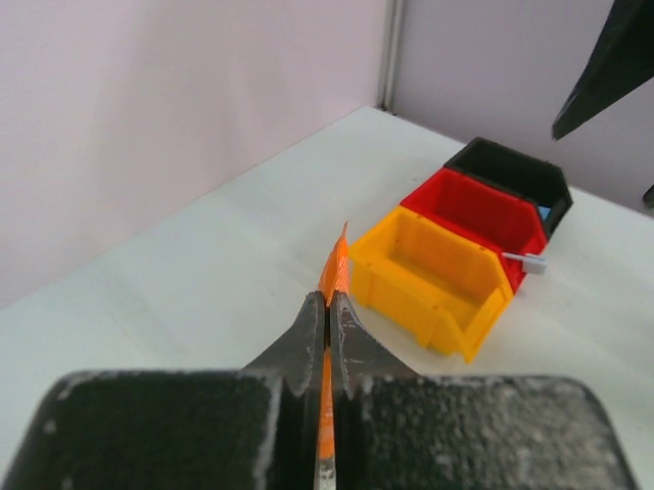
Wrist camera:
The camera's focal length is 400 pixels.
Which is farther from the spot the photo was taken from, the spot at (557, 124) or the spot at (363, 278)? Of the spot at (557, 124) and the spot at (363, 278), the one farther from the camera is the spot at (363, 278).
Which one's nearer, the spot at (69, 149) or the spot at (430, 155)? Out of the spot at (69, 149) and the spot at (430, 155), closest to the camera is the spot at (69, 149).
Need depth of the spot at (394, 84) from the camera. In this image, the depth of the spot at (394, 84) is roughly 91.5cm.
